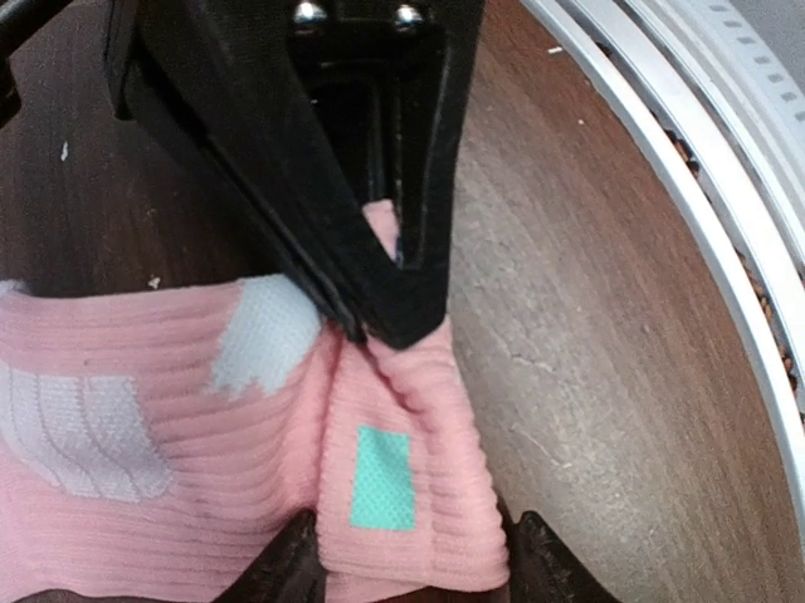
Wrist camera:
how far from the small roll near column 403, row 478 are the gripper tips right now approximately 0.019 meters
